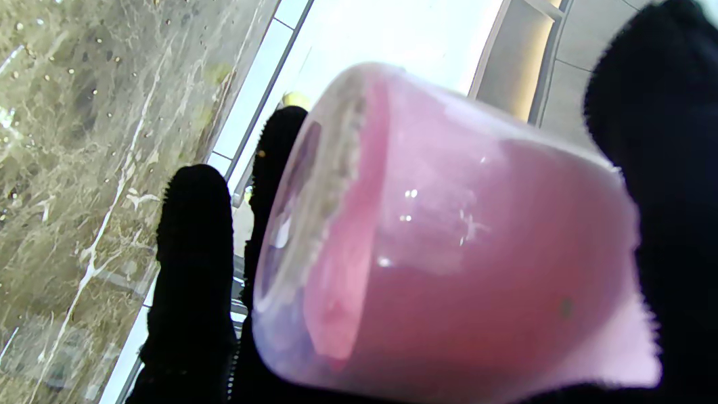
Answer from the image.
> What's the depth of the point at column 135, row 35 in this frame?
236 millimetres.
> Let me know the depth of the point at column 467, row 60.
681 millimetres.
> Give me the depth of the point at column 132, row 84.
255 millimetres.
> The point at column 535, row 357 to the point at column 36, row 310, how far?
308 millimetres.
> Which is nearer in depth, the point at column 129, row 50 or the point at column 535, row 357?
The point at column 535, row 357.
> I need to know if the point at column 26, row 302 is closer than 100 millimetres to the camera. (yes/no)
No.
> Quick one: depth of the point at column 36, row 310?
250 millimetres.
